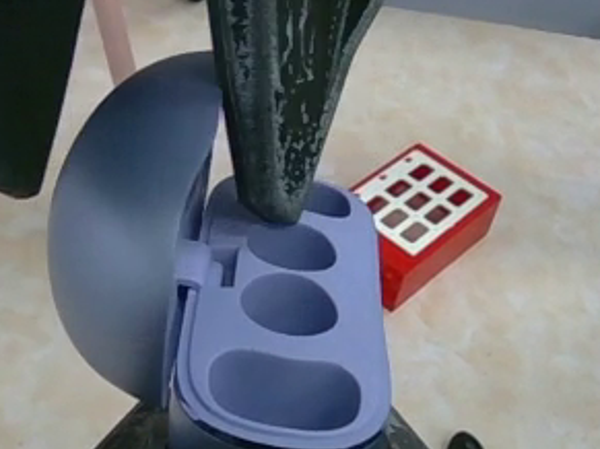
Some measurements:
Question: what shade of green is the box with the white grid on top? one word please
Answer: red

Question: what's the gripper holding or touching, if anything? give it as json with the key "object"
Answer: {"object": "purple case with rounded compartments"}

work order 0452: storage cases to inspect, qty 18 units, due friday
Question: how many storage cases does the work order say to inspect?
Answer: the work order says to inspect 18 units.

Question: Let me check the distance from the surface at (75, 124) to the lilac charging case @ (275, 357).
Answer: 50.1 centimeters

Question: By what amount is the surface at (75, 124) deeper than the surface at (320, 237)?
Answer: 44.9 centimeters

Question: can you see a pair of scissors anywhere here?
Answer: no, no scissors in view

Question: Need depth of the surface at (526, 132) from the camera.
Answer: 63.4 centimeters

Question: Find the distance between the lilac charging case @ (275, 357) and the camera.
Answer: 10.9 centimeters

